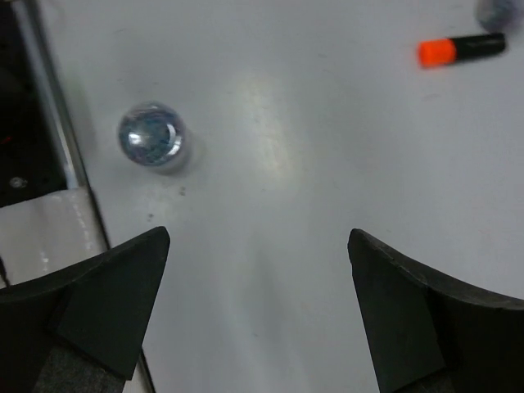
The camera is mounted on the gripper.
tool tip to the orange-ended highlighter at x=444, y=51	33.5 centimetres
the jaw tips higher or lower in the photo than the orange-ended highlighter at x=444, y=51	lower
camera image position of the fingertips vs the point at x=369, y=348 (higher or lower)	higher
